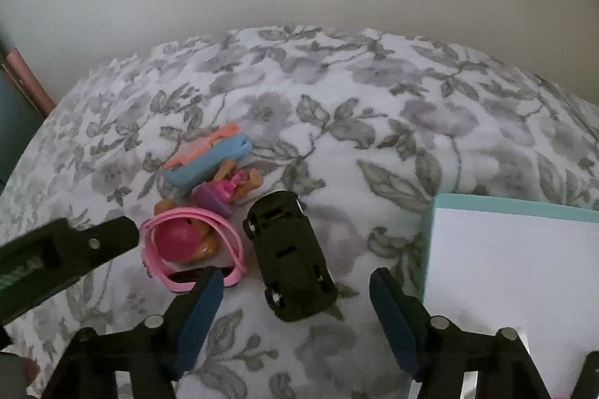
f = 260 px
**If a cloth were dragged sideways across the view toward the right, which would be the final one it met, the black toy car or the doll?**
the black toy car

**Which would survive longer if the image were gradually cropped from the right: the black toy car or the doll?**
the doll

